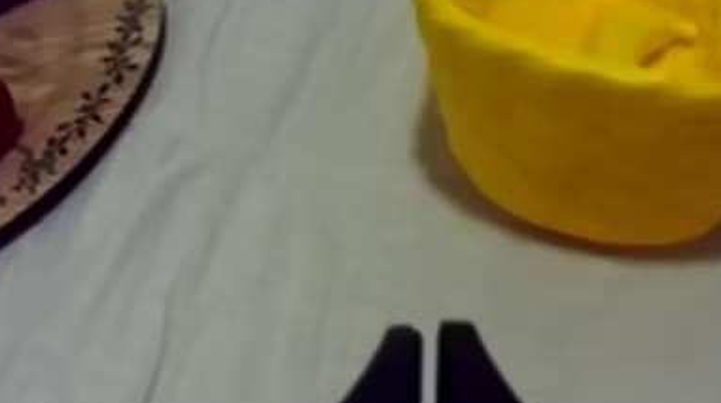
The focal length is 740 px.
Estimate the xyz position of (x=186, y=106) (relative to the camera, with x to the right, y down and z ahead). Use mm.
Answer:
(-90, -48, 370)

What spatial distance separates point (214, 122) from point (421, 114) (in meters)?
0.103

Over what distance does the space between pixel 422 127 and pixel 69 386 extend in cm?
20.2

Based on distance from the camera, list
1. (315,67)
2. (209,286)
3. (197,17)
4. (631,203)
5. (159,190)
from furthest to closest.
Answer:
(197,17) > (315,67) > (159,190) > (209,286) > (631,203)

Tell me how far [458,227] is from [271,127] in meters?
0.107

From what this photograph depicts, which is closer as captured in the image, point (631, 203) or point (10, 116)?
point (631, 203)

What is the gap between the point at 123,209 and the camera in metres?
0.329

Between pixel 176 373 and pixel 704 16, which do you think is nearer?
pixel 176 373

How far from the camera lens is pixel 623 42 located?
0.388 m

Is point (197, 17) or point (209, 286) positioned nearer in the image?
point (209, 286)

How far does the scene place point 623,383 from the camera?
26.8 cm

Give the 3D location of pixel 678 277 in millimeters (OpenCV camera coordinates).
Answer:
(137, 33, 297)

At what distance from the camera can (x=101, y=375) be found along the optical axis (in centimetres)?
27.6

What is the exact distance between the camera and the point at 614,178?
261 millimetres

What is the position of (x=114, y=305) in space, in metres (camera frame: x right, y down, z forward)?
(-0.105, 0.043, 0.297)

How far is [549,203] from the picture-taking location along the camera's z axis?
0.949ft

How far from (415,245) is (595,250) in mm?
78

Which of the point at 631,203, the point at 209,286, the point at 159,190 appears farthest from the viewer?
the point at 159,190

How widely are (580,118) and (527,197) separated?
0.199ft

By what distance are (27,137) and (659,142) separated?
299 mm

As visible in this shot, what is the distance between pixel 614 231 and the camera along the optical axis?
0.957 feet

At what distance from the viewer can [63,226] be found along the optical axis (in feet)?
1.062

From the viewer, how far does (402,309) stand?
0.960ft
